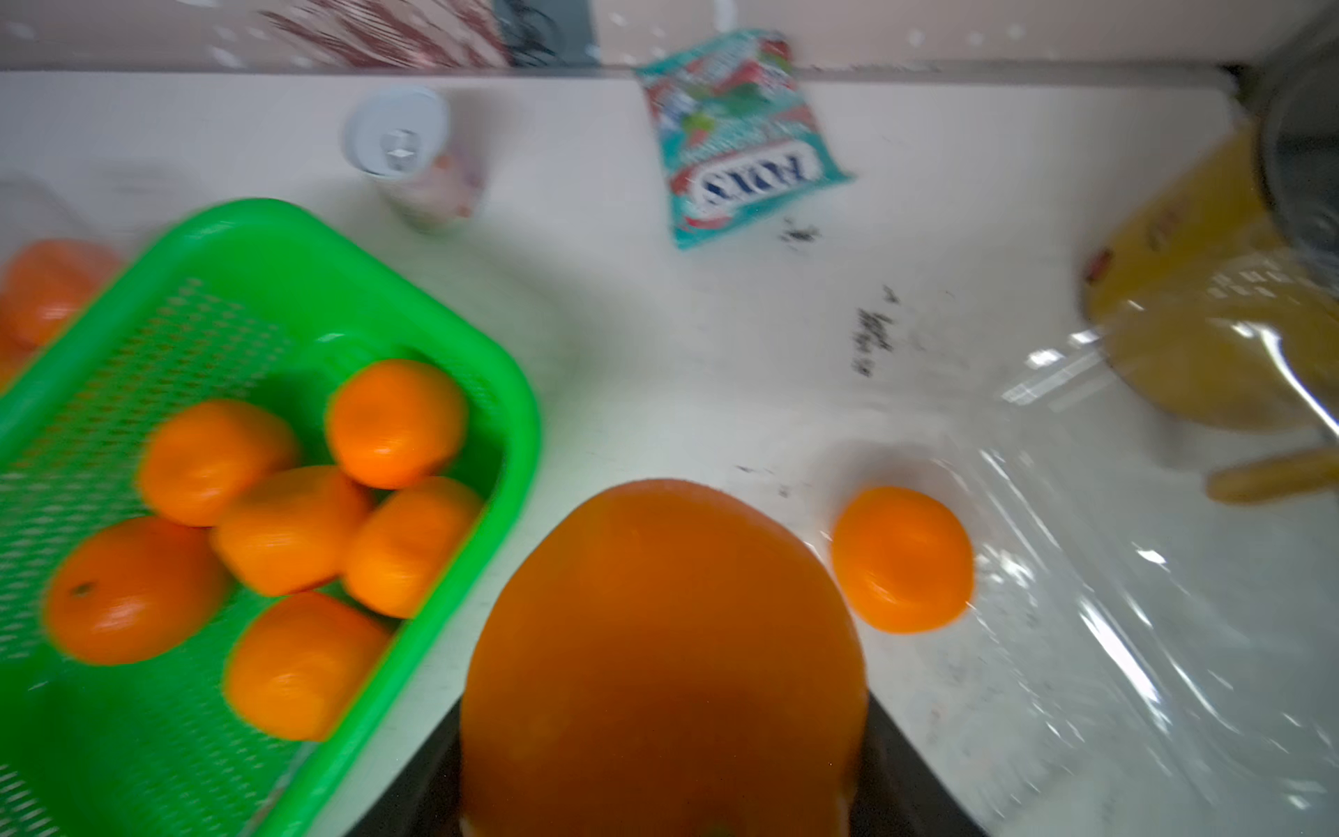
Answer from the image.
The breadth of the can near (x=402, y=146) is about 64 mm.
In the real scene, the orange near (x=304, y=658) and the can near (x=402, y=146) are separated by 300 mm, point to point.
